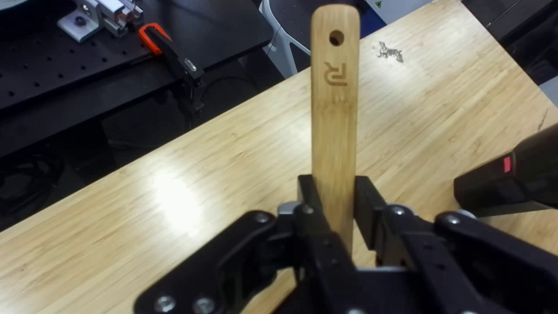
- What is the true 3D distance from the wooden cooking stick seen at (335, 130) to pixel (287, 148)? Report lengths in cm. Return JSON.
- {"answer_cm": 16.9}
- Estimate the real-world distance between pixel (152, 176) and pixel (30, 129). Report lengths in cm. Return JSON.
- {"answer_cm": 18.2}
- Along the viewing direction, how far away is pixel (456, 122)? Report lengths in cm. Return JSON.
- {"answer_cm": 41.3}
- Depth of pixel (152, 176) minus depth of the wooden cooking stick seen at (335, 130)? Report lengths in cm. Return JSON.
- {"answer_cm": 11.7}
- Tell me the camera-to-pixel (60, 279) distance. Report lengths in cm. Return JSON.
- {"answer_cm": 22.9}
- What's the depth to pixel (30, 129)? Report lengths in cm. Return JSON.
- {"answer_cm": 34.6}
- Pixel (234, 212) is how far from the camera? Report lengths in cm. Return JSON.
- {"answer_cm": 28.4}
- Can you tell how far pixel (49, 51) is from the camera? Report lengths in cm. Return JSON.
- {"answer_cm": 37.1}
